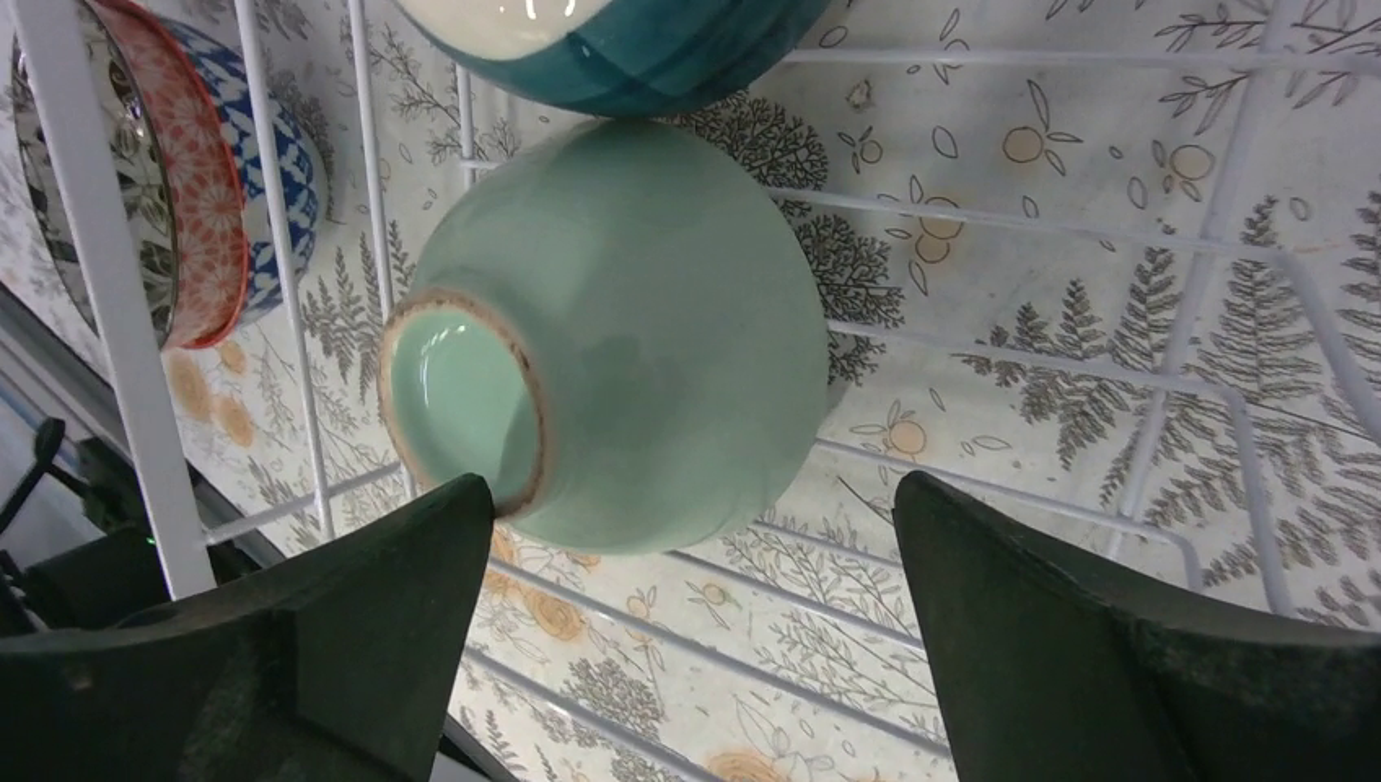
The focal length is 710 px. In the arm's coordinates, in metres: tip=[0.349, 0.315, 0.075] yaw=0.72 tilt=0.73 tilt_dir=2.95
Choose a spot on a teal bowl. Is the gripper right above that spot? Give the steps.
Teal bowl: at (606, 354)
Going straight down, the gripper lands at: (702, 478)
Gap right in the picture ≈ -0.014 m
Gap up in the picture ≈ 0.030 m
Picture right, in the arm's axes = (cos(yaw), sin(yaw)) = (cos(0.72), sin(0.72)) = (0.752, 0.659)
Picture up, in the arm's axes = (-sin(yaw), cos(yaw)) = (-0.659, 0.752)
Move = gap right × picture right + gap up × picture up = -0.014 × (0.752, 0.659) + 0.030 × (-0.659, 0.752) = (-0.030, 0.013) m
Goal = tip + move = (0.349, 0.315) + (-0.030, 0.013) = (0.319, 0.328) m
Distance to move = √((-0.030)² + 0.013²) = 0.033 m
Lined up (within 0.02 m)? 0.033 ≥ 0.02, so no
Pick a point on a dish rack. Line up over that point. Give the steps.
Dish rack: at (155, 432)
Going straight down, the gripper lands at: (702, 478)
Gap right in the picture ≈ -0.125 m
Gap up in the picture ≈ 0.005 m
Picture right, in the arm's axes = (cos(yaw), sin(yaw)) = (cos(0.72), sin(0.72)) = (0.752, 0.659)
Picture up, in the arm's axes = (-sin(yaw), cos(yaw)) = (-0.659, 0.752)
Move = gap right × picture right + gap up × picture up = -0.125 × (0.752, 0.659) + 0.005 × (-0.659, 0.752) = (-0.097, -0.079) m
Goal = tip + move = (0.349, 0.315) + (-0.097, -0.079) = (0.252, 0.236) m
Distance to move = √((-0.097)² + (-0.079)²) = 0.125 m
Lined up to begin with (within 0.02 m)? 0.125 ≥ 0.02, so no
